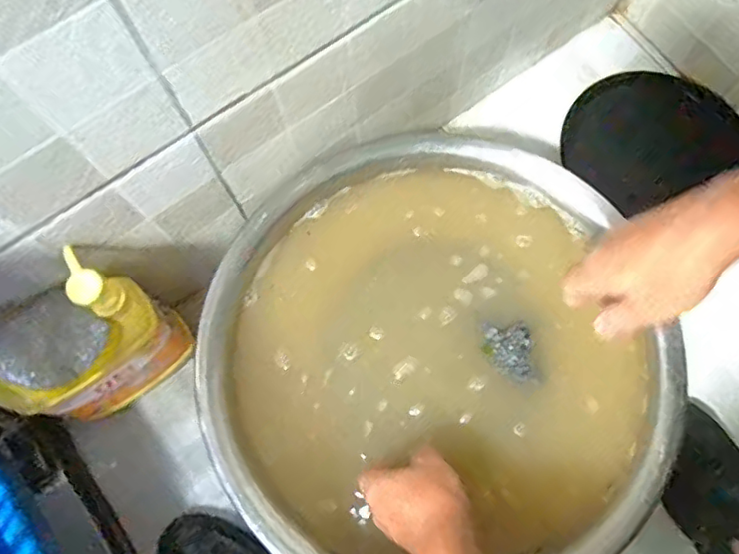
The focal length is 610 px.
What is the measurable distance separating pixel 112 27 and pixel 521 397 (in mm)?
458

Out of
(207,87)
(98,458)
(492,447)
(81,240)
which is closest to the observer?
(207,87)

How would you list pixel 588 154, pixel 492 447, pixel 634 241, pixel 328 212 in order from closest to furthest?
pixel 634 241 < pixel 492 447 < pixel 328 212 < pixel 588 154

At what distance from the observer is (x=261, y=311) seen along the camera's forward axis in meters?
0.615

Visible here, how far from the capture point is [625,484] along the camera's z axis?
55.3 cm

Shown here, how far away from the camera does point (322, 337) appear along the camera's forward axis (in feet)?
2.055

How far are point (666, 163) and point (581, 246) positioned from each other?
198 millimetres

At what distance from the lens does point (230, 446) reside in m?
0.566

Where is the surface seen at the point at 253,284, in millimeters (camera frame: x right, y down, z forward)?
(-117, 8, 616)

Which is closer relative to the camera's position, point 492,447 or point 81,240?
point 81,240

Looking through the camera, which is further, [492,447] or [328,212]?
[328,212]

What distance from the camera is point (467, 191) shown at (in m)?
0.649

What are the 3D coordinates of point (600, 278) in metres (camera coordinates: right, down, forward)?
(0.165, 0.001, 0.429)

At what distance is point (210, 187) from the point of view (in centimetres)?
57.1

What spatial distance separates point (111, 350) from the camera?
54.8 cm

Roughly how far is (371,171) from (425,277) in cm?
12.9

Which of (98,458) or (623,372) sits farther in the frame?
(98,458)

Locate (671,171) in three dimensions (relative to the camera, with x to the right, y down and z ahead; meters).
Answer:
(0.365, -0.128, 0.726)

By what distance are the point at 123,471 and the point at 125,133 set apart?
61.4cm

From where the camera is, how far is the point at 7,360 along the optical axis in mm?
483

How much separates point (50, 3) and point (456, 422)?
46.0 centimetres

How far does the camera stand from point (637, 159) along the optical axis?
0.738 meters

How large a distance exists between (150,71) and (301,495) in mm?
382
